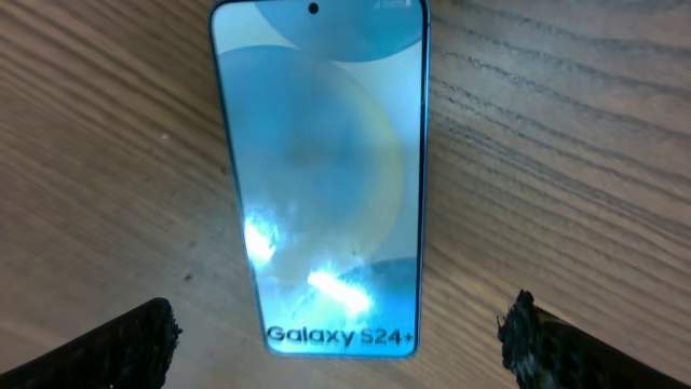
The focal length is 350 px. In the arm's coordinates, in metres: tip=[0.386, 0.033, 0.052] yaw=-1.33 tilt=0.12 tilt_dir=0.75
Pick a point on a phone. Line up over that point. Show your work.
Phone: pixel (322, 59)
Where the gripper would land: (351, 232)
Offset right in the picture ≈ -0.012 m
Offset up in the picture ≈ 0.066 m
Picture right, in the arm's axes = (cos(yaw), sin(yaw)) = (cos(-1.33), sin(-1.33)) = (0.238, -0.971)
Picture up, in the arm's axes = (-sin(yaw), cos(yaw)) = (0.971, 0.238)
Move = offset right · picture right + offset up · picture up = -0.012 · (0.238, -0.971) + 0.066 · (0.971, 0.238) = (0.061, 0.027) m
Goal = tip + move = (0.386, 0.033) + (0.061, 0.027) = (0.447, 0.060) m
Length of the move = √(0.061² + 0.027²) = 0.067 m
Lined up to begin with (within 0.02 m)? 0.067 ≥ 0.02, so no
